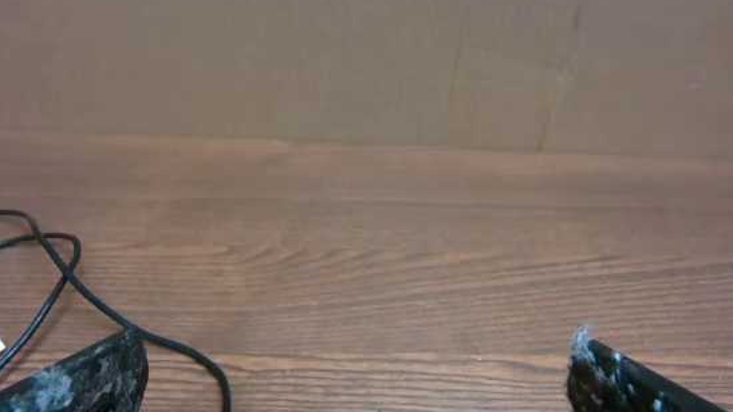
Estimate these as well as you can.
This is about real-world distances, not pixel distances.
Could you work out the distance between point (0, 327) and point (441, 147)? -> Approx. 51.7 cm
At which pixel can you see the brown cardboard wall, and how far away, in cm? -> (363, 43), 55.9 cm
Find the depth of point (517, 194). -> Approx. 52.0 cm
